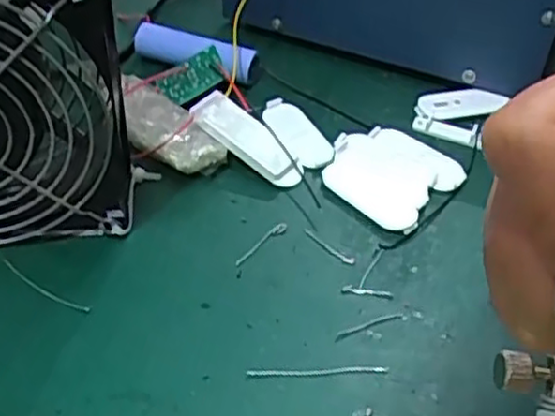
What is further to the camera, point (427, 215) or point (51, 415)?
point (427, 215)

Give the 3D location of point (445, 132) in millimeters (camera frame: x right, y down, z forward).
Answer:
(83, -37, 361)

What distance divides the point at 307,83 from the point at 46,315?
0.605 ft

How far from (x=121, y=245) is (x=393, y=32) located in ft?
0.602

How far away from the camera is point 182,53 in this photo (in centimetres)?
38.0

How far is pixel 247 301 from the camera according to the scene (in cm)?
28.6

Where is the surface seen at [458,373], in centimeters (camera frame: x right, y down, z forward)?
(6.7, 6.1, 26.9)

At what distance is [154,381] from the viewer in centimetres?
25.9

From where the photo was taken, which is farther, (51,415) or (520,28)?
(520,28)

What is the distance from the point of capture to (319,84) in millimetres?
387

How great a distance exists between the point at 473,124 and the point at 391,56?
0.062 m

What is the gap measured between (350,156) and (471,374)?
117 mm

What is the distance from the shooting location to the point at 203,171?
0.328 metres

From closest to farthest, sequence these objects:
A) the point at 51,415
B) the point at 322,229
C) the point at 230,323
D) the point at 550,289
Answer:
the point at 550,289 → the point at 51,415 → the point at 230,323 → the point at 322,229

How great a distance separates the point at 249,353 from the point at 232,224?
0.067 metres

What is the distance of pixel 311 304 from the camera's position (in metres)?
0.286

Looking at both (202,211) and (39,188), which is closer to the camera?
(39,188)

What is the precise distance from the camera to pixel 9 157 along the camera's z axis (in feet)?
0.881

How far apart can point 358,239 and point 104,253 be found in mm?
106

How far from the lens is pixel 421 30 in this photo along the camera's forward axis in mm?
376

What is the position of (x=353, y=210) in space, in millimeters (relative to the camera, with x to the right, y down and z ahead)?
(34, 1, 321)

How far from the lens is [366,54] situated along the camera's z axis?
1.308ft

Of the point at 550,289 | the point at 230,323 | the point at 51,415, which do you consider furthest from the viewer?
the point at 230,323
